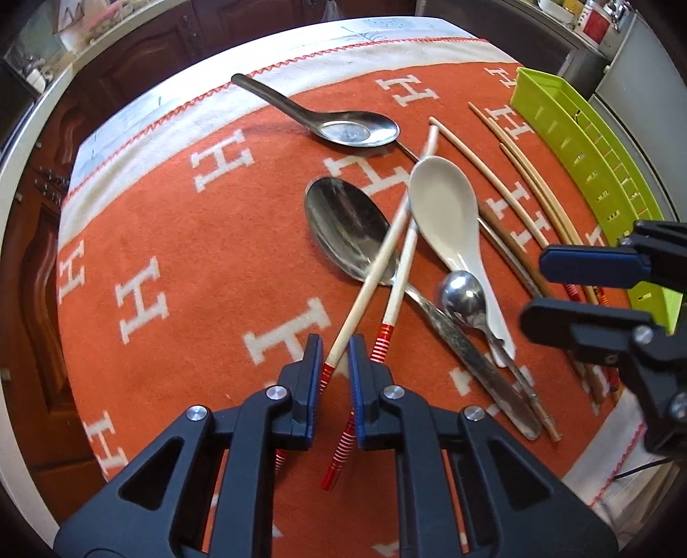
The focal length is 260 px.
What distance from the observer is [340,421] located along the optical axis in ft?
0.38

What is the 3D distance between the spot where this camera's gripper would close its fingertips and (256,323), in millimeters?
42

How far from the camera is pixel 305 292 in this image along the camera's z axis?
13.7cm

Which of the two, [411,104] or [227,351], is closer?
[227,351]

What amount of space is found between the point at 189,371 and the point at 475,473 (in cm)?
14.1

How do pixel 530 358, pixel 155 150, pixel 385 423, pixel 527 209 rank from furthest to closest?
pixel 155 150
pixel 527 209
pixel 530 358
pixel 385 423

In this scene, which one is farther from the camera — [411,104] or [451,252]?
[411,104]

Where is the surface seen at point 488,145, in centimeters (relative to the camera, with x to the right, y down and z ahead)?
(12.3, -10.1, 17.1)

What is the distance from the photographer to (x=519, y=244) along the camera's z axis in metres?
0.14

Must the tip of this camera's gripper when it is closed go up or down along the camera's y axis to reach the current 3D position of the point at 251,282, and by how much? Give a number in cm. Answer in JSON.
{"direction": "up", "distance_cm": 2.9}

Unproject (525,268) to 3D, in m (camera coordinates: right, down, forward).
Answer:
(0.119, -0.001, 0.136)

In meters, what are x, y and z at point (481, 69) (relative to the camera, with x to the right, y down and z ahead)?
(0.179, -0.249, 0.218)

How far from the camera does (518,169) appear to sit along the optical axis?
0.16 metres

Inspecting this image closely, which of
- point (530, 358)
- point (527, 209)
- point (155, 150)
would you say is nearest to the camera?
point (530, 358)

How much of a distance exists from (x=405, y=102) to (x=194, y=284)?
211mm

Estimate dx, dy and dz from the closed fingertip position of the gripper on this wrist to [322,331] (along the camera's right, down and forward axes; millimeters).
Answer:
(-7, -4, 0)

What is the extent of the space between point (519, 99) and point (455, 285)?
0.755ft

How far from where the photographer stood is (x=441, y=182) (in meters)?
0.13

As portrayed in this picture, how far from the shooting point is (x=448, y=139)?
0.17 m

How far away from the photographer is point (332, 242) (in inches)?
5.05

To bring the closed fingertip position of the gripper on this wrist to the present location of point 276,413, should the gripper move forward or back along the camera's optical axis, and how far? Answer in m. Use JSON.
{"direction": "back", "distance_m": 0.061}

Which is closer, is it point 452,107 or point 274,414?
point 274,414

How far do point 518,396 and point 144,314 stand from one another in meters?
0.23

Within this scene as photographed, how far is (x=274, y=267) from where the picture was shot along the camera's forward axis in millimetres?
142

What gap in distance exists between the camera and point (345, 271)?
131 mm

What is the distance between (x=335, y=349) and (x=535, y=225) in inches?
6.11

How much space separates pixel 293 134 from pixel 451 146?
0.12 meters
